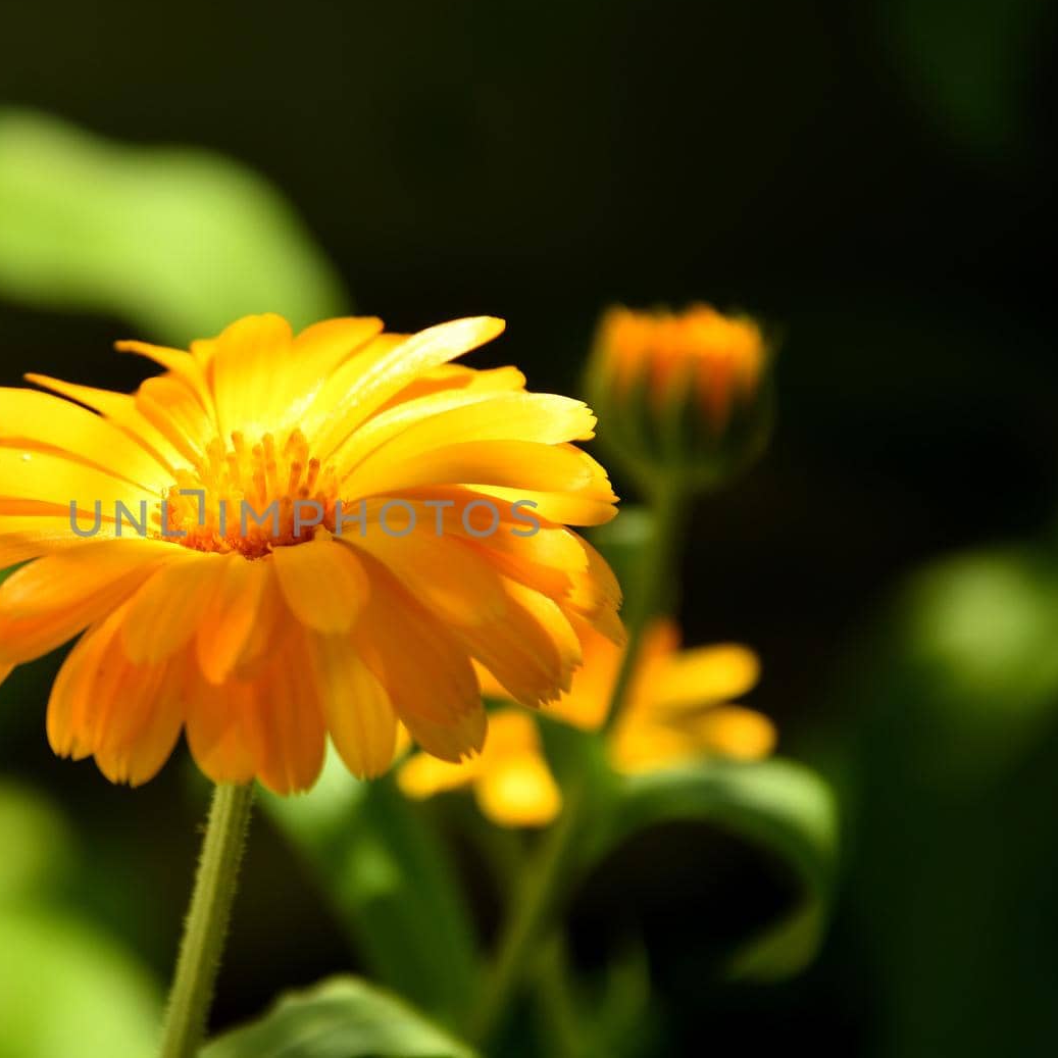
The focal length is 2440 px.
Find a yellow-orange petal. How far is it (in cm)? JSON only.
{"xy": [483, 429], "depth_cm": 19.0}
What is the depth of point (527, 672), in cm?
17.9
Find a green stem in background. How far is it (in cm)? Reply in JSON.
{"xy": [575, 815], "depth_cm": 23.7}
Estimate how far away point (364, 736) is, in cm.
17.6
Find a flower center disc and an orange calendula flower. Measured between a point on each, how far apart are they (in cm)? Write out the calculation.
Flower center disc: at (251, 497), depth ≈ 21.3 cm
Orange calendula flower: at (273, 549), depth ≈ 19.9 cm
Offset in the image plane ≈ 0.5 cm
Depth offset = 21.3 - 19.9 = 1.4 cm
Total distance = √(offset in the image plane² + depth offset²) = √(0.5² + 1.4²) = 1.5 cm
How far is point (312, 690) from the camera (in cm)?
18.1
